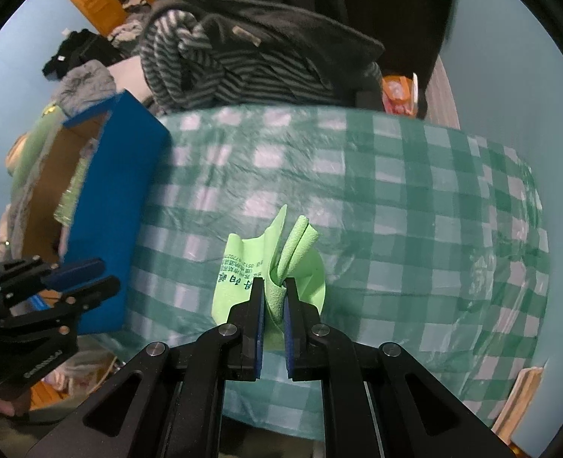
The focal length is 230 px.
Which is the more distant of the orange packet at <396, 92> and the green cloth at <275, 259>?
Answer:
orange packet
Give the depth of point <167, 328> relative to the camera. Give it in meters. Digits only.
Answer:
0.238
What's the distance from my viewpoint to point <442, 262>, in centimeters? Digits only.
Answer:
19.9
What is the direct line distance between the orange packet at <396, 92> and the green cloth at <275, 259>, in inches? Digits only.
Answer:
32.3
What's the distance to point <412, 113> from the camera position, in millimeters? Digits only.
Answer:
638
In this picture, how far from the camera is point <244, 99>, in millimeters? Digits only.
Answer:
471
